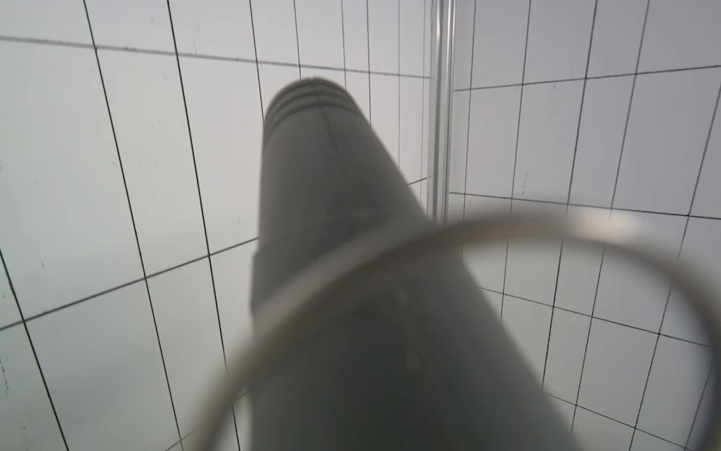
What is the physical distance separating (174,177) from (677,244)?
607 mm

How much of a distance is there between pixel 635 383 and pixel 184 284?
25.84 inches

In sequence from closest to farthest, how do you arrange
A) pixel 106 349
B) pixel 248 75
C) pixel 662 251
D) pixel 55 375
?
pixel 55 375
pixel 106 349
pixel 248 75
pixel 662 251

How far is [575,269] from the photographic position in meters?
0.570

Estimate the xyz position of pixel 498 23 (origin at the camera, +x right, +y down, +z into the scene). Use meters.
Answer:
(0.197, -0.273, 0.539)

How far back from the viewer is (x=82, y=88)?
215mm

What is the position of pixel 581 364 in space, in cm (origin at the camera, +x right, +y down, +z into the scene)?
(35.9, 21.4, 60.3)

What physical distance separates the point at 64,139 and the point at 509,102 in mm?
552

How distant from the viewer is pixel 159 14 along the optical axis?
24.7cm

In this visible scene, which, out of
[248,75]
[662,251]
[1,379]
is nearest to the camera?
[1,379]

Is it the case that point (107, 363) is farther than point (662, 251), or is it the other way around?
point (662, 251)

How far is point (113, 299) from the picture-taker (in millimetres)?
243

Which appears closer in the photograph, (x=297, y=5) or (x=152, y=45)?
(x=152, y=45)

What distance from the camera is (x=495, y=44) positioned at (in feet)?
1.800

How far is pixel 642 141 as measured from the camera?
0.488 metres

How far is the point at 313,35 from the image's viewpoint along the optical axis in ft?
1.215

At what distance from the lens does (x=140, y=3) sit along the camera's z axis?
23.7cm

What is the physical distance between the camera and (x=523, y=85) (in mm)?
544

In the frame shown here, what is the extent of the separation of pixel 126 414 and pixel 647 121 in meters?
0.642

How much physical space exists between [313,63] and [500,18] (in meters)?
0.320

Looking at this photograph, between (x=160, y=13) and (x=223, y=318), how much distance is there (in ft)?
0.784

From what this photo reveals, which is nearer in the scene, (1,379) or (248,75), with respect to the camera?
(1,379)

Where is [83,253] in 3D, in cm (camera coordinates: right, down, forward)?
(-19.0, 1.8, 22.5)
